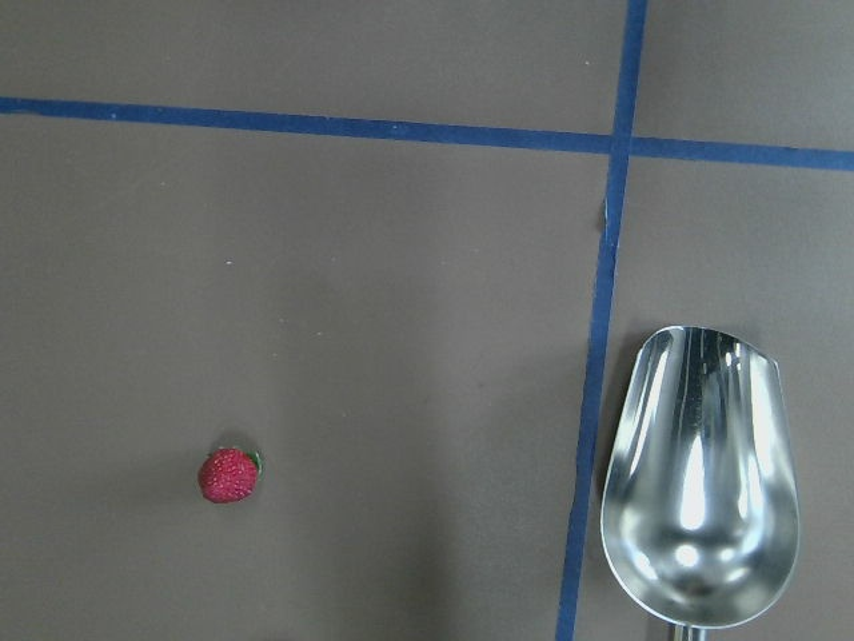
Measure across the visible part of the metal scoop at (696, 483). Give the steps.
Actual size ≈ 9.5 cm
Opposite edges: (606, 483), (794, 483)
Size in pixels = 794 − 606 = 188 px
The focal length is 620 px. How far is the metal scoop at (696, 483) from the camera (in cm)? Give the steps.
Distance = focal length × actual size / size in pixels = 620 × 9.5 / 188 = 31.3 cm
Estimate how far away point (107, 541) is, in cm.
38.0
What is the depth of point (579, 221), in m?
0.338
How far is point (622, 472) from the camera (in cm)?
33.5
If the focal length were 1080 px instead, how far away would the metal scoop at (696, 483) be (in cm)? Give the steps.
Distance = focal length × actual size / size in pixels = 1080 × 9.5 / 188 = 54.6 cm
